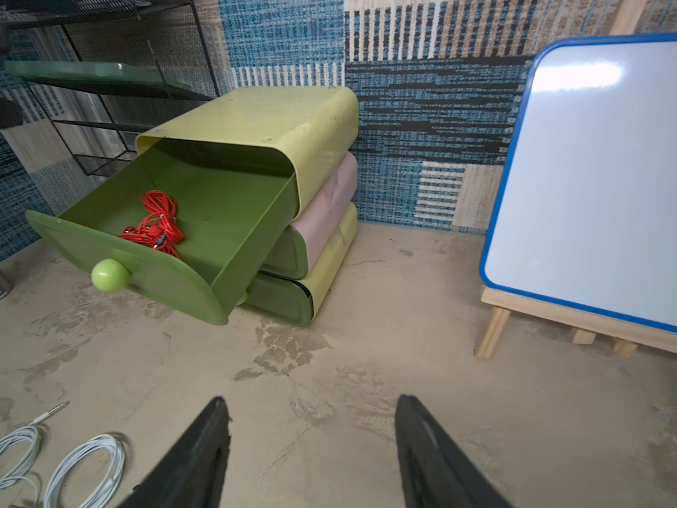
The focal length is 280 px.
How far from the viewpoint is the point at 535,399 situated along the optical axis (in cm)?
31.5

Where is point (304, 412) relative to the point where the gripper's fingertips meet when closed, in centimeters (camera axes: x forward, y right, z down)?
(20.6, -2.9, 10.7)

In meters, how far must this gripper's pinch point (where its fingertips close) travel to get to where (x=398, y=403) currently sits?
0.028

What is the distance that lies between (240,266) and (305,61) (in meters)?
0.416

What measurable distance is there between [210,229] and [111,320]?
253 mm

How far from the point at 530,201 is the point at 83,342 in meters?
0.564

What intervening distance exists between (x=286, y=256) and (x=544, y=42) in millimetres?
429

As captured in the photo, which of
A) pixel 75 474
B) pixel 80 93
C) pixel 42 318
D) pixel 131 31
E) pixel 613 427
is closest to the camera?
pixel 75 474

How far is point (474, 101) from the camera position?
454mm

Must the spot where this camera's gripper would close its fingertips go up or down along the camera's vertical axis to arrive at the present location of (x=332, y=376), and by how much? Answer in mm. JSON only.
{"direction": "down", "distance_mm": 82}

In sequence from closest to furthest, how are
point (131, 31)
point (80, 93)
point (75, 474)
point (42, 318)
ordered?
point (75, 474) → point (42, 318) → point (131, 31) → point (80, 93)

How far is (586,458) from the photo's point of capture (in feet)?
0.907

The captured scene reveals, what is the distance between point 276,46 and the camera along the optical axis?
0.476 metres

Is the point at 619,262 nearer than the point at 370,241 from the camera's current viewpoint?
Yes

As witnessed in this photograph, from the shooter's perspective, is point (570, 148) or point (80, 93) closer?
point (570, 148)

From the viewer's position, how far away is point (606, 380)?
331 millimetres

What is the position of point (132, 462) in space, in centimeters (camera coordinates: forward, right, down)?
(26.3, -20.3, 19.1)

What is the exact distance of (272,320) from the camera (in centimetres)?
39.3

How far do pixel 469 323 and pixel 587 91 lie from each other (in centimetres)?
25.1

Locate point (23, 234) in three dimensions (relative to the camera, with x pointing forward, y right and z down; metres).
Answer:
(0.572, -0.704, -0.040)

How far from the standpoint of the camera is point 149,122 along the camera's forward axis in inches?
23.89

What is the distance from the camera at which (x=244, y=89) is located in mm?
400

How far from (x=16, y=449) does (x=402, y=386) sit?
1.349 ft

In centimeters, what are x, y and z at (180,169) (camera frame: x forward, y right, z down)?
(35.2, -20.6, -10.2)

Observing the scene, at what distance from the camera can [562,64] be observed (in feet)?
0.846

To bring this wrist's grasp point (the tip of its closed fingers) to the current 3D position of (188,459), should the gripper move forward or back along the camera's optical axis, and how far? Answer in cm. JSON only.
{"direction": "back", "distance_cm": 3.0}
